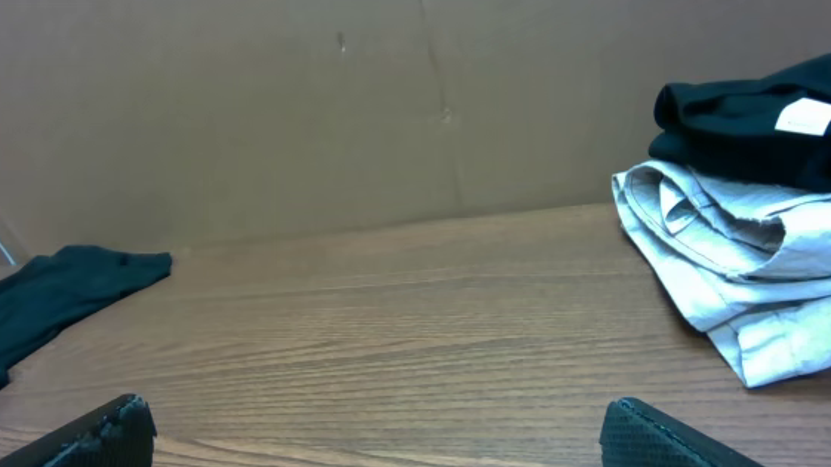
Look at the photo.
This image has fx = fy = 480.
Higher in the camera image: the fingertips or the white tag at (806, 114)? the white tag at (806, 114)
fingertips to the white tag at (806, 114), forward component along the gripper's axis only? 0.234 meters
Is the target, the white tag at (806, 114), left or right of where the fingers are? right
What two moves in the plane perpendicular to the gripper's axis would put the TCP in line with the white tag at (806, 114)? right: 0.267 meters, up: 0.022 meters
